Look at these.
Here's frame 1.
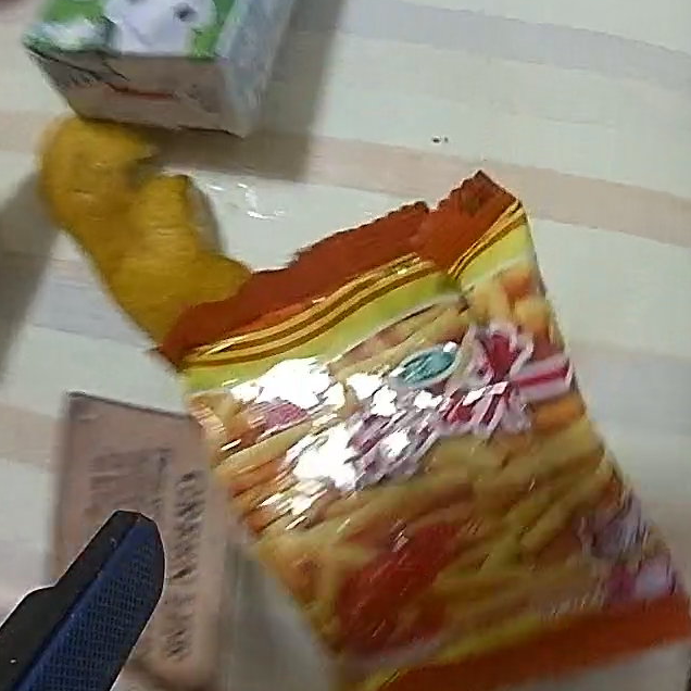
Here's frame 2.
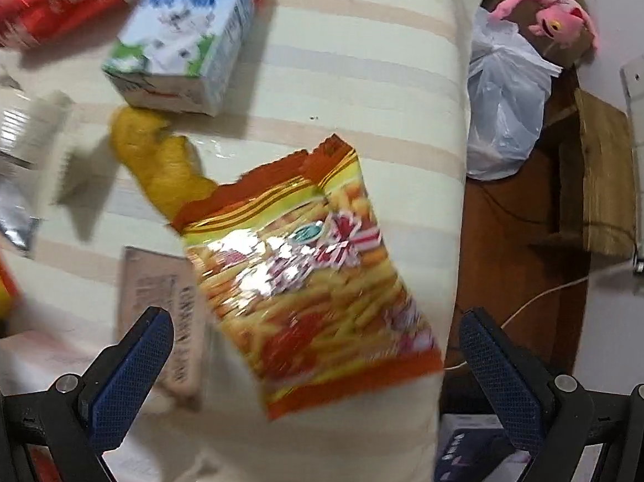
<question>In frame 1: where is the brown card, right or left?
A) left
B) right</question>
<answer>A</answer>
